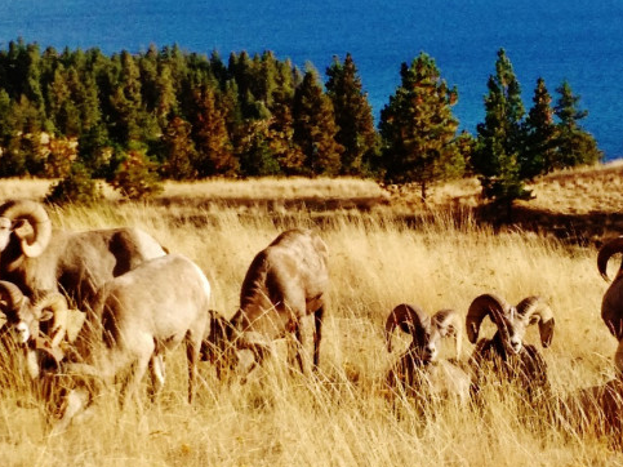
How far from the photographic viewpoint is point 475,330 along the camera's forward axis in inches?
288

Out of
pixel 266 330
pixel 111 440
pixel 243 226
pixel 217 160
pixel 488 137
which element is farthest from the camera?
pixel 217 160

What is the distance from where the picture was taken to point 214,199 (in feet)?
127

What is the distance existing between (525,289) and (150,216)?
8.24 metres

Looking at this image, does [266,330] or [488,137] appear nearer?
[266,330]

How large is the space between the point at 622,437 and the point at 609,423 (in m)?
0.18

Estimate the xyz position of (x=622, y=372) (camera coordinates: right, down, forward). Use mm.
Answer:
(2117, 945, 6208)

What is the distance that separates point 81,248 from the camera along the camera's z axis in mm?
8409

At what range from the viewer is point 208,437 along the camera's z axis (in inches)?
238

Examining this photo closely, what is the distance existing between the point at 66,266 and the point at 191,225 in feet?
28.8

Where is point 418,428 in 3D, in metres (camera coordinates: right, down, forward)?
(0.73, 1.34, 6.31)

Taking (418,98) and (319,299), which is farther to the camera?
(418,98)

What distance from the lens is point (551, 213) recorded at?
118ft

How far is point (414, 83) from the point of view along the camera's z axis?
38.5m

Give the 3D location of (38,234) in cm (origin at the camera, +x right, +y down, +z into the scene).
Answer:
(-229, 1, 798)

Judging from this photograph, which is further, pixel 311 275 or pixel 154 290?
pixel 311 275

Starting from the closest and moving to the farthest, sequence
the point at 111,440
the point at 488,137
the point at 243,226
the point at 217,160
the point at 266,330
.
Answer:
the point at 111,440 < the point at 266,330 < the point at 243,226 < the point at 488,137 < the point at 217,160

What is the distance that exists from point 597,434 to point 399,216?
29.0 metres

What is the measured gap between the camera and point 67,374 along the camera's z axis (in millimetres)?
6124

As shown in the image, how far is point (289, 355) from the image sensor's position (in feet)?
27.5

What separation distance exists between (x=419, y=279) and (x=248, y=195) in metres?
30.4

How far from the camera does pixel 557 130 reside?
65762 millimetres

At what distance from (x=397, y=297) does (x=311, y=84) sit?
66937 millimetres
